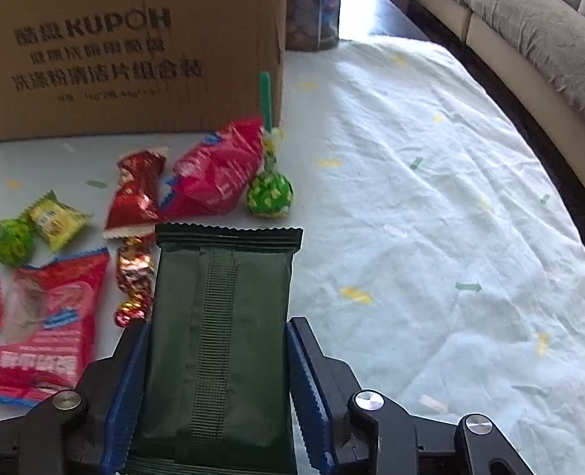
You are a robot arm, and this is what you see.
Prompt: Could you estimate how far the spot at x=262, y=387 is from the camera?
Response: I'd say 4.2 in.

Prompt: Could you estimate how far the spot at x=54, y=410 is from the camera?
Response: I'd say 2.5 in.

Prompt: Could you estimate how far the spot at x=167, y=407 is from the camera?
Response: I'd say 3.9 in.

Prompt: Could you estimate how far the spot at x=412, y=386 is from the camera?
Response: I'd say 6.1 in.

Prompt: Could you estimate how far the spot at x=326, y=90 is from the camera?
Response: I'd say 11.6 in.

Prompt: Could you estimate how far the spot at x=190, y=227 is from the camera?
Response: I'd say 5.3 in.

